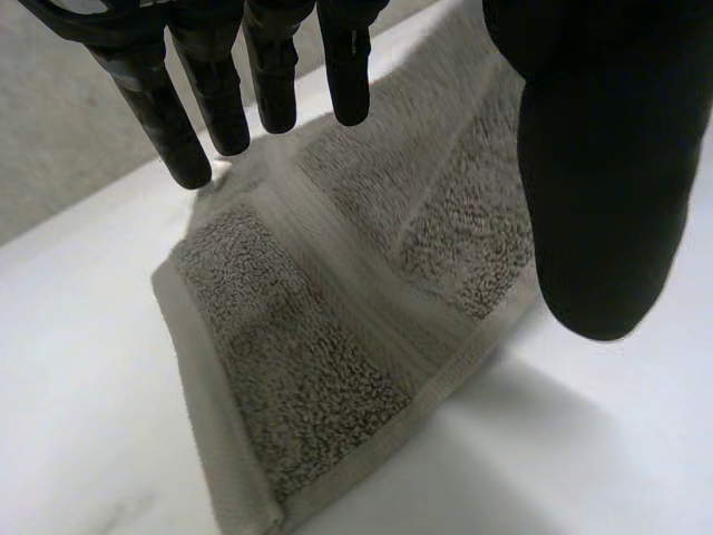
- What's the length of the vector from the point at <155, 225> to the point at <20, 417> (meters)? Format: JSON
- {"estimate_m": 0.190}
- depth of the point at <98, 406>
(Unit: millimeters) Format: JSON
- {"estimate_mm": 213}
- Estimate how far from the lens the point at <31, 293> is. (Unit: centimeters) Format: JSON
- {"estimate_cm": 36.9}
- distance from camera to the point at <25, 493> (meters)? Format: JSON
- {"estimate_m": 0.184}
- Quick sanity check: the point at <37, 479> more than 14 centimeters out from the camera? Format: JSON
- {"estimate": true}
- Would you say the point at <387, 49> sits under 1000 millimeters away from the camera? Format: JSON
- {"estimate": true}
